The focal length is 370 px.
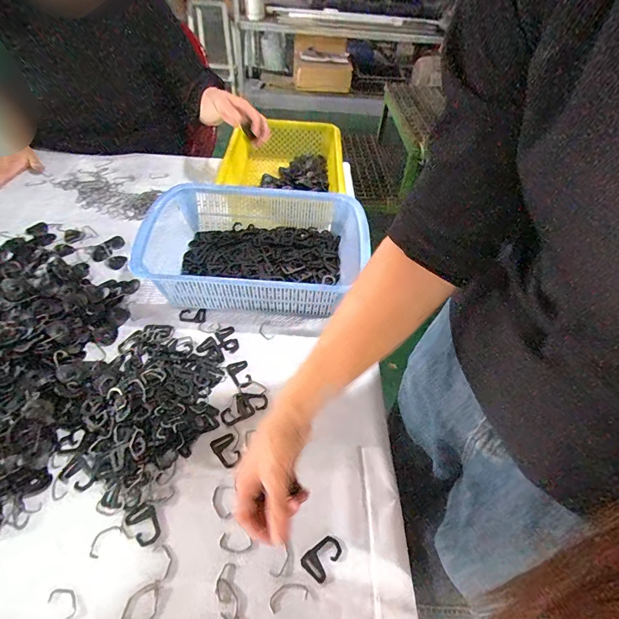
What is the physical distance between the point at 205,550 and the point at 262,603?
0.08 metres

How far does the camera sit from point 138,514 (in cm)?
41.1

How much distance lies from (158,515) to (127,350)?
24.2 centimetres

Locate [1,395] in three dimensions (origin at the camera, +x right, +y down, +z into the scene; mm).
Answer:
(-379, 106, 459)

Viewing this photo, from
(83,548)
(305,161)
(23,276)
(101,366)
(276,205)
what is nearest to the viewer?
(83,548)

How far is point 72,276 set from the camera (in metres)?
0.62

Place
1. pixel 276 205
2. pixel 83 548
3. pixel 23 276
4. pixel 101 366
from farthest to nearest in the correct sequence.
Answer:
1. pixel 276 205
2. pixel 23 276
3. pixel 101 366
4. pixel 83 548

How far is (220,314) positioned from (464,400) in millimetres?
391

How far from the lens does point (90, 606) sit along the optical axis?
1.178 feet

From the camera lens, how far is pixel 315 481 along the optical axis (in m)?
0.44

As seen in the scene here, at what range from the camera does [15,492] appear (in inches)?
16.32

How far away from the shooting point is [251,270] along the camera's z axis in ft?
2.12

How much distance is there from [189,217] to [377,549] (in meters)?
0.59

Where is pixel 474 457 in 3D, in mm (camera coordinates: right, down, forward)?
(160, 144, 361)

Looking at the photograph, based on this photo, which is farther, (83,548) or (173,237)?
(173,237)

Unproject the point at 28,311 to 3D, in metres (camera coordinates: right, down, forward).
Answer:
(-0.411, 0.003, 0.545)

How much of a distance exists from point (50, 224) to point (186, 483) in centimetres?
59.4

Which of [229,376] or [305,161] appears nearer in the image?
[229,376]

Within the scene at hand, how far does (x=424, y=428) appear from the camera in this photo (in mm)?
462

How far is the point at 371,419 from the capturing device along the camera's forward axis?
504 millimetres

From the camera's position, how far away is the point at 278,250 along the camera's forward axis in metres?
0.68

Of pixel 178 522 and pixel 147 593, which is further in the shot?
pixel 178 522

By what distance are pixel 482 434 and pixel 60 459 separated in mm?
472
